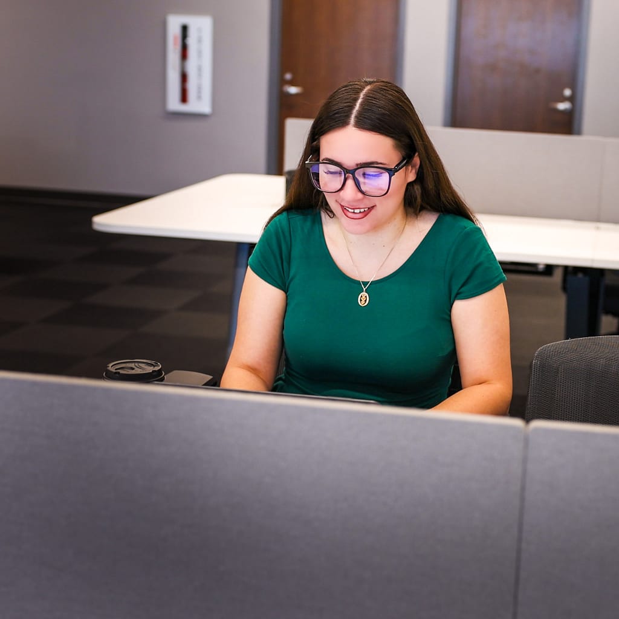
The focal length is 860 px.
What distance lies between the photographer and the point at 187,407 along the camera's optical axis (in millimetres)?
647

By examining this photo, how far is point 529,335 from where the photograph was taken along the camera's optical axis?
4.09 meters

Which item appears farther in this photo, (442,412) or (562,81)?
(562,81)

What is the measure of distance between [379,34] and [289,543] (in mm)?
6456

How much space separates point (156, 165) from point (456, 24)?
2654 millimetres

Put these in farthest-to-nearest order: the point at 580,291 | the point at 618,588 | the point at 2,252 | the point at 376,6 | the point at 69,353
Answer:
1. the point at 376,6
2. the point at 2,252
3. the point at 69,353
4. the point at 580,291
5. the point at 618,588

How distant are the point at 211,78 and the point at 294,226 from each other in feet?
18.7

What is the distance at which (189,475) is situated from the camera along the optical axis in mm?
664

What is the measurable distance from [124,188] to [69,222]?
704 mm

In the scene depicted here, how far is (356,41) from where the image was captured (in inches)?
264

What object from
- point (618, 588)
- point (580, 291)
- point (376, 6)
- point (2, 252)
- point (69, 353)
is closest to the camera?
point (618, 588)

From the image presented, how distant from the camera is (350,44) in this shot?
6.72 m

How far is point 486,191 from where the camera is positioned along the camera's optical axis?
319cm

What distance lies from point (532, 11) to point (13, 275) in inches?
164

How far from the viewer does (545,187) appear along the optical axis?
3129 mm

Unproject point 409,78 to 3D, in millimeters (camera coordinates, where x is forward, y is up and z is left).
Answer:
(6660, 1792, -776)

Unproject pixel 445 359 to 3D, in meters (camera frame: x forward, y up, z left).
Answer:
(1.48, -0.09, -0.23)

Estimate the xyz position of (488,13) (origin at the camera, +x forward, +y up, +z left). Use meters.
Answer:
(6.46, 2.22, -1.35)

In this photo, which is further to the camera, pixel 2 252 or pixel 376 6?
pixel 376 6

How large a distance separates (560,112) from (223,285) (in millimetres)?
3165

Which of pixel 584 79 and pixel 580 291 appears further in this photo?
pixel 584 79

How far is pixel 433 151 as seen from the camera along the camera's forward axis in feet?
4.86

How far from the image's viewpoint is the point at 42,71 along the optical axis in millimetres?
7227
